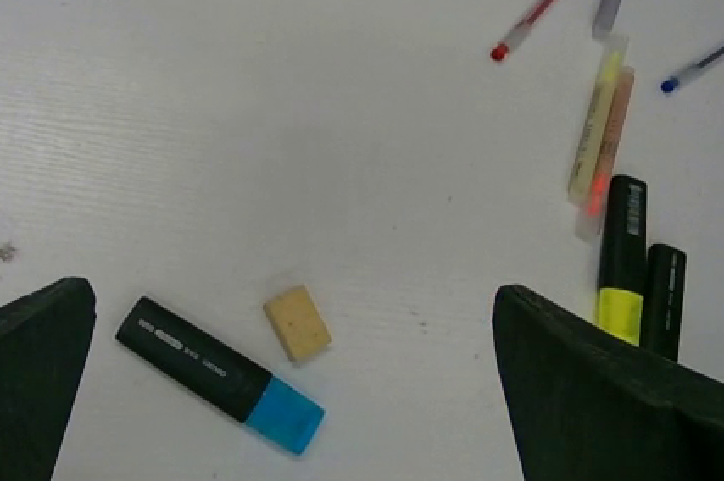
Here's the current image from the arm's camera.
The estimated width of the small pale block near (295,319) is 2 cm.
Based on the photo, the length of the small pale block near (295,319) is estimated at 3 cm.
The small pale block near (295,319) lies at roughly 33 cm from the camera.
